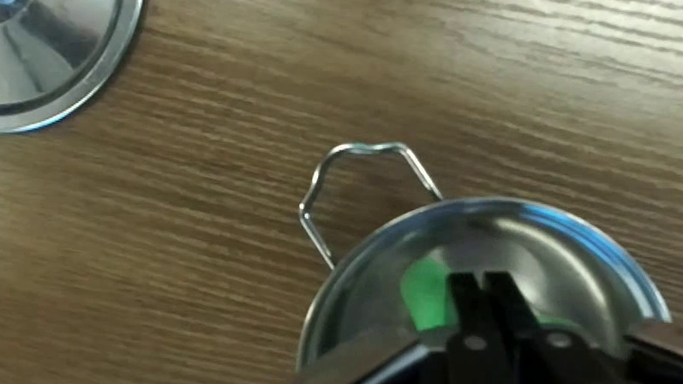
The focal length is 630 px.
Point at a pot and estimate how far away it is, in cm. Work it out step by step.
Position in the image: (490, 233)
Edge pixels: (321, 256), (620, 246)
Apparent size = √((620 − 321)² + (256 − 246)²) = 299 px
Physical size ≈ 8.7 cm
Distance = focal length × physical size / apparent size = 630 × 8.7 / 299 = 18.3 cm
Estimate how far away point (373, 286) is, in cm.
18.4
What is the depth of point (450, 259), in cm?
18.3
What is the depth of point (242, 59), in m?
0.190
